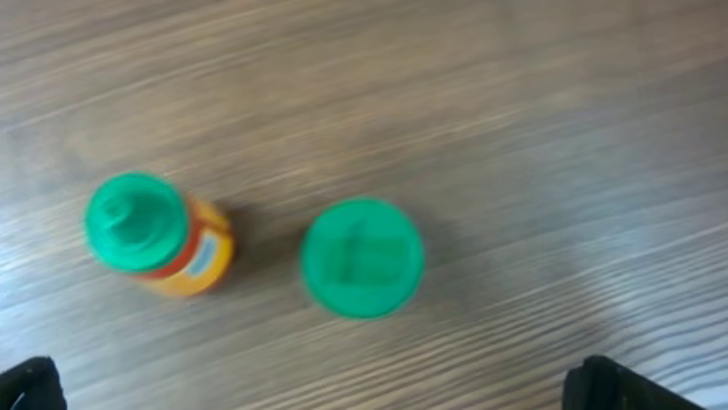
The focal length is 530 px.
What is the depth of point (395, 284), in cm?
28.4
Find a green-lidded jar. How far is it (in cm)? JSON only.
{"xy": [363, 253], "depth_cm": 28.6}
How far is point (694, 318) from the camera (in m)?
0.381
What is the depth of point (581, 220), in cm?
38.8
